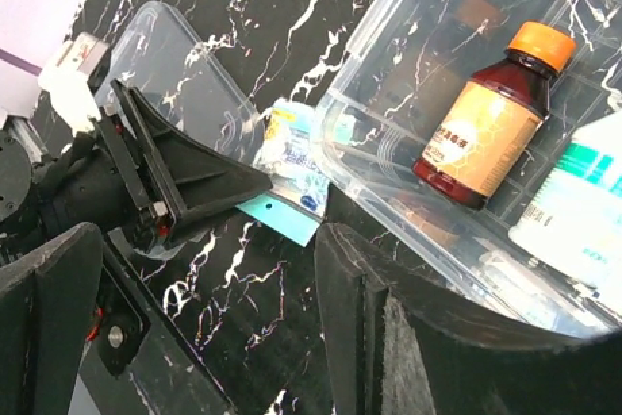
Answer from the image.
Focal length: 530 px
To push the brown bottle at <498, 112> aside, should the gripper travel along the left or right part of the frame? right
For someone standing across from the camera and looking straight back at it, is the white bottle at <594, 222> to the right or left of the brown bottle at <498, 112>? left
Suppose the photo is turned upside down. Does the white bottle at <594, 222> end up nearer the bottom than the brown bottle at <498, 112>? no
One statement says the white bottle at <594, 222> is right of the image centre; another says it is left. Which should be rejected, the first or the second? the second
